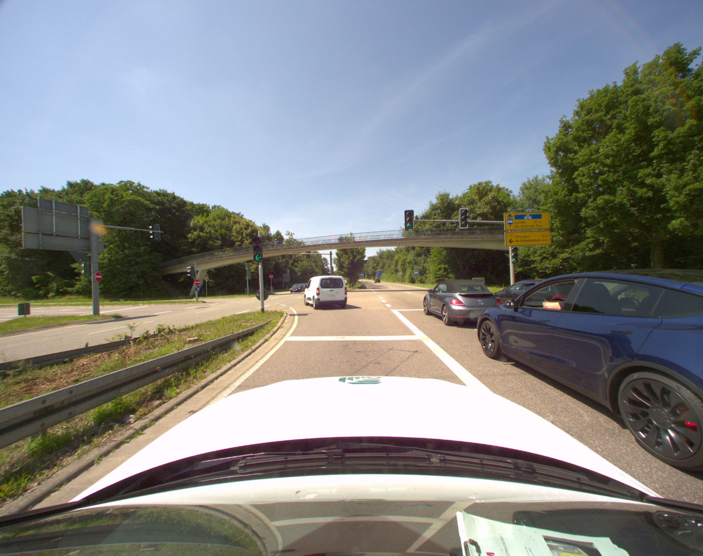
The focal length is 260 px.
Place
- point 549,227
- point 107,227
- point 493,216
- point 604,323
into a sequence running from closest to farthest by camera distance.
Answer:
point 604,323
point 107,227
point 549,227
point 493,216

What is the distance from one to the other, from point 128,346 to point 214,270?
43.7 m

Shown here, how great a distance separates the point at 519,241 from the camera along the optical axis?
17977 millimetres

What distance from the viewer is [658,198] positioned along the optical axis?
14478 millimetres

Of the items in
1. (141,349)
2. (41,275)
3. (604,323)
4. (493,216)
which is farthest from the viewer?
(41,275)

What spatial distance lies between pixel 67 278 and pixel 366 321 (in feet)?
201

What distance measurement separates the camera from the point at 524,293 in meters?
4.21

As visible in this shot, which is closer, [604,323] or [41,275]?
[604,323]

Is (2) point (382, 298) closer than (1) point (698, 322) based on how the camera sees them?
No

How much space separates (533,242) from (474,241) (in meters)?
11.9

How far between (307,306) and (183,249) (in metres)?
40.6

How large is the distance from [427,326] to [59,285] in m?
57.6

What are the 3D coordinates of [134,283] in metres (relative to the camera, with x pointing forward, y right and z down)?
(39.88, -33.59, 0.98)

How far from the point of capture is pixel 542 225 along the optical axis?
58.9 ft

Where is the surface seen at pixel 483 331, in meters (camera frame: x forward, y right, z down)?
(5.21, 2.52, 1.06)

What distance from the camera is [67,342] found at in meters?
8.38

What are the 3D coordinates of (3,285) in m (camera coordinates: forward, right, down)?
(41.12, -55.12, 1.44)

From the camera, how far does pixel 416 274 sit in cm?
5118

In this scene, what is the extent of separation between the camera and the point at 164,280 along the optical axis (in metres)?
47.8

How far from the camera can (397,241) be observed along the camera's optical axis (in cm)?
3217

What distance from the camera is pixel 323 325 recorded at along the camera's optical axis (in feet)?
29.2

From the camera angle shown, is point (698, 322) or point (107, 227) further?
point (107, 227)

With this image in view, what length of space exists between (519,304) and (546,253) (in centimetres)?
2485
